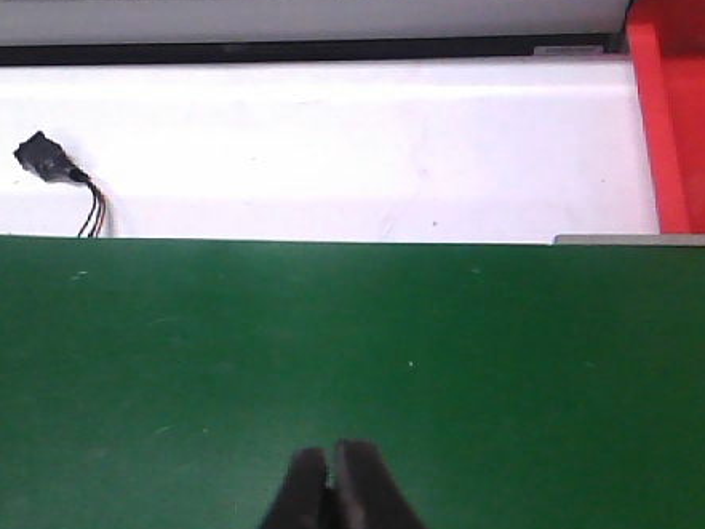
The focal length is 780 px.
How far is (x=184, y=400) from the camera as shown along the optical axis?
0.930 feet

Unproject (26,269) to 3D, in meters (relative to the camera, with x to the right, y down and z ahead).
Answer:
(-0.134, 0.002, 0.320)

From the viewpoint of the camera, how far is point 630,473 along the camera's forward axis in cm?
25.4

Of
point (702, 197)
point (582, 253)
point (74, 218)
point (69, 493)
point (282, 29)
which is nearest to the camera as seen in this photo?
point (69, 493)

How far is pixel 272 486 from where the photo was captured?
0.263 meters

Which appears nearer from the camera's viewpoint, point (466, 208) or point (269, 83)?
point (466, 208)

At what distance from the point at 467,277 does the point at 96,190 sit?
223 millimetres

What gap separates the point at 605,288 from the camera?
0.950ft

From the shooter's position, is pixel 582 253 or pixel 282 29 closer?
pixel 582 253

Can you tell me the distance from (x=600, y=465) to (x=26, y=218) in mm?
317

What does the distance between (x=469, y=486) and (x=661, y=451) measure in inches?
2.49

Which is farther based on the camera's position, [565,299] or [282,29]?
[282,29]

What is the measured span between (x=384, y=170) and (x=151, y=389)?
0.611ft

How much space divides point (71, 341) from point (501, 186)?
0.224 m

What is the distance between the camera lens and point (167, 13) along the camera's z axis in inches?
17.58

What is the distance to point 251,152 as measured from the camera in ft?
1.415

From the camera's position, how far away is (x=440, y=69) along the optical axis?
1.480ft

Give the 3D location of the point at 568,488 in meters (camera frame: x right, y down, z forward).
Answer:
(0.070, 0.072, 0.253)

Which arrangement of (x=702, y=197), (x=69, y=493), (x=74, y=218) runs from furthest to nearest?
(x=74, y=218), (x=702, y=197), (x=69, y=493)

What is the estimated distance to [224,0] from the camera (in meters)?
0.433

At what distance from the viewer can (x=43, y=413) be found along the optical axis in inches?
11.28

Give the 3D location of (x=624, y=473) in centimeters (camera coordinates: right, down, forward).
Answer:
(8.8, 6.8, 25.4)

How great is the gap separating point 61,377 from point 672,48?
351 millimetres
